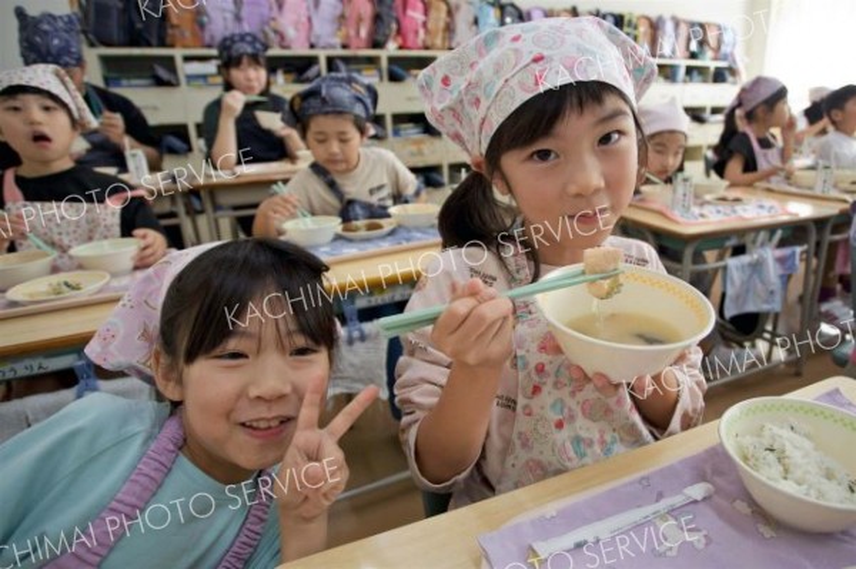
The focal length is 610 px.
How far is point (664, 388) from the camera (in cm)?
62.3
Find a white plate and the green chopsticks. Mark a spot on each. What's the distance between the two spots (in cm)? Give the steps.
White plate: pixel (368, 233), depth ≈ 124.1 cm
Green chopsticks: pixel (515, 293), depth ≈ 51.8 cm
Offset across the image ≈ 22.6 cm
Depth offset = 124.1 − 51.8 = 72.3 cm
Straight-line distance = √(offset across the image² + depth offset²) = √(22.6² + 72.3²) = 75.7 cm
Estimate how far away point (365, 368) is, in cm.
102.5
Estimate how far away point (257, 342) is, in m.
0.60
